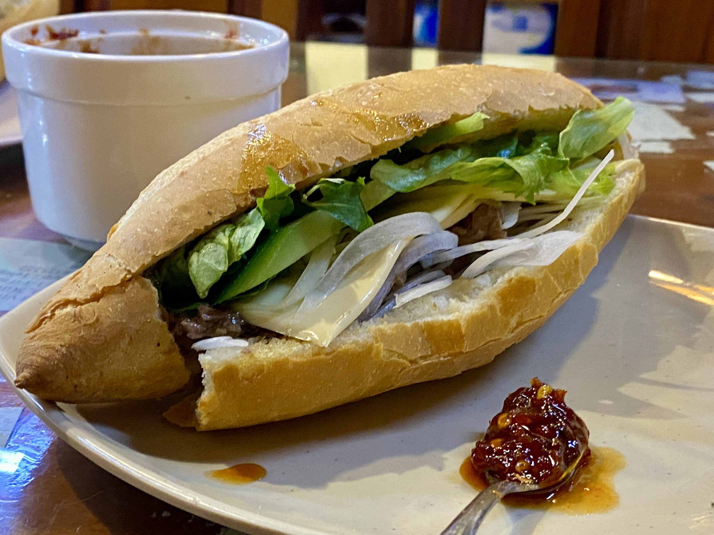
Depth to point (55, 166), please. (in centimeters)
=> around 37.2 centimeters
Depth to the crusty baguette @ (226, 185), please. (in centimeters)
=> around 30.6 centimeters
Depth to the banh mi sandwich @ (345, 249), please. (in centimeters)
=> around 31.7 centimeters
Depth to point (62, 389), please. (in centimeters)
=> around 28.4 centimeters
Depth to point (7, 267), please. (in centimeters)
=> around 39.3 centimeters
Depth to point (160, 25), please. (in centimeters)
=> around 42.9 centimeters
